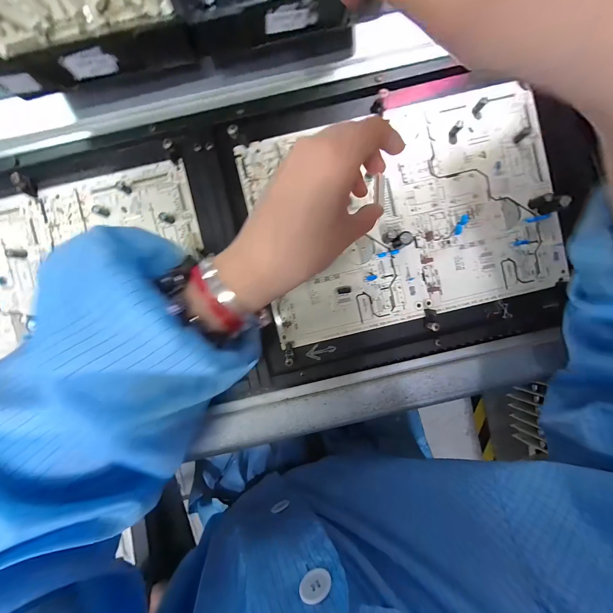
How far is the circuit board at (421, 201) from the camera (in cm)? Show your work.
Edges: (246, 206), (542, 136)
Physical size ≈ 28.5 cm
Apparent size = sqrt((542 - 246)^2 + (206 - 136)^2) = 304 px
Focal length ≈ 260 px
Depth = focal length * physical size / apparent size = 260 * 28.5 / 304 = 24.4 cm
